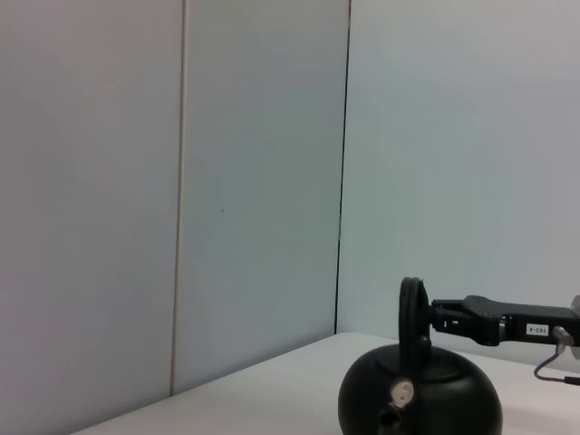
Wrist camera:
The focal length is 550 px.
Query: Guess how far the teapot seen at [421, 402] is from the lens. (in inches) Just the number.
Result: 15.6
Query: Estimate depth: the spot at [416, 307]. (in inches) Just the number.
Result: 17.1
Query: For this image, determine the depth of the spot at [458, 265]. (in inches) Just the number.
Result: 33.7
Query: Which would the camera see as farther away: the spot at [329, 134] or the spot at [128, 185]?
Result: spot at [329, 134]
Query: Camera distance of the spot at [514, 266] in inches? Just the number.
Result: 32.0
